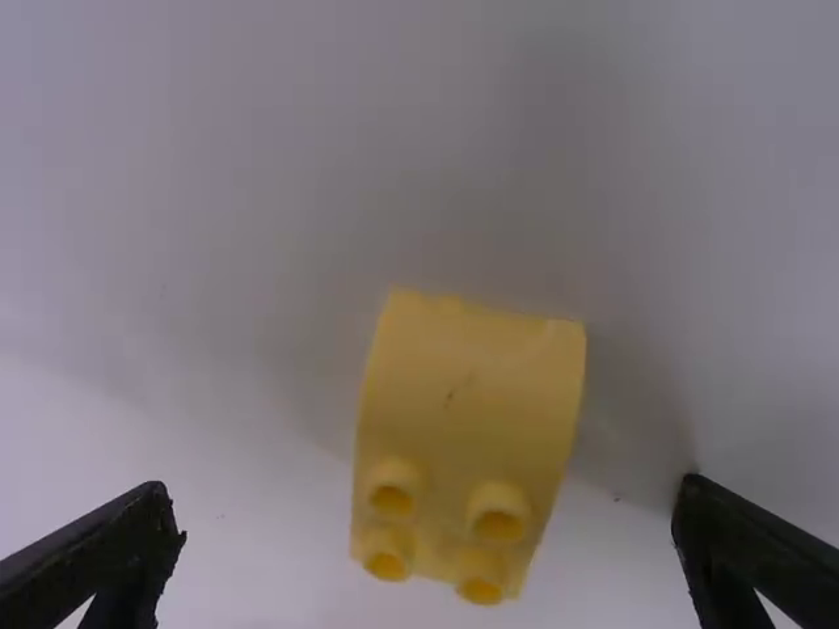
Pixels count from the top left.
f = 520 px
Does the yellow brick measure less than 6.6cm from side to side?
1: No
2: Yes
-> 2: Yes
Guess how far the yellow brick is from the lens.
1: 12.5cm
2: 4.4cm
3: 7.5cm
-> 3: 7.5cm
